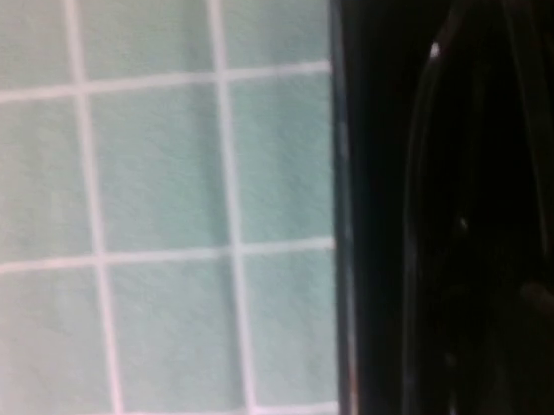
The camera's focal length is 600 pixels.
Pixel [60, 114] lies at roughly 0.168 metres from the camera.
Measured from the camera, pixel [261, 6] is 0.160 metres away.
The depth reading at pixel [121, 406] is 0.175 metres.
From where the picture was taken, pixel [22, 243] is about 0.172 metres away.
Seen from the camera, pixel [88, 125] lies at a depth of 0.167 metres.
